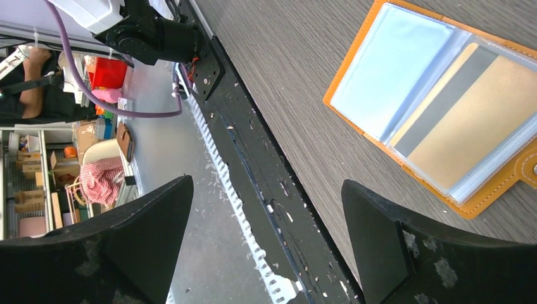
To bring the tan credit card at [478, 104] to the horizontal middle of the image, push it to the left.
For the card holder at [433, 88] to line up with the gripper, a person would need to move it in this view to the left.
